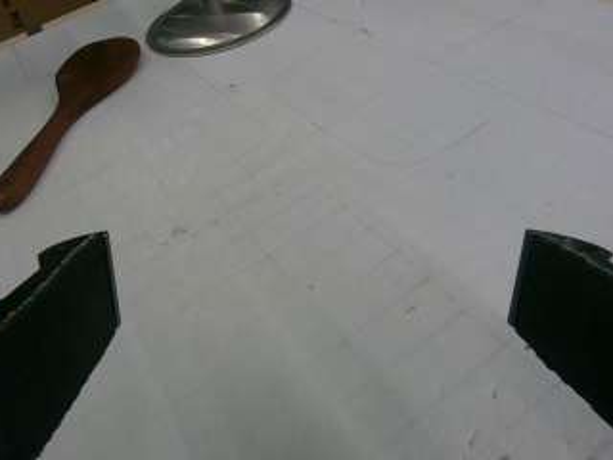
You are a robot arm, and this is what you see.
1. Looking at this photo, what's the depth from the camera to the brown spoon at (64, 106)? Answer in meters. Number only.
0.314
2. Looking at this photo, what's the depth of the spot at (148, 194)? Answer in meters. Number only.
0.249
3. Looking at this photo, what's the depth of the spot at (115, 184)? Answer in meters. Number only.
0.260
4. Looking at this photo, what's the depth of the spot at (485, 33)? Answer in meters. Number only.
0.313
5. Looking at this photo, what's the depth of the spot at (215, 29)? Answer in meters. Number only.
0.380
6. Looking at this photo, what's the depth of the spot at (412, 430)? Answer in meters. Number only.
0.149
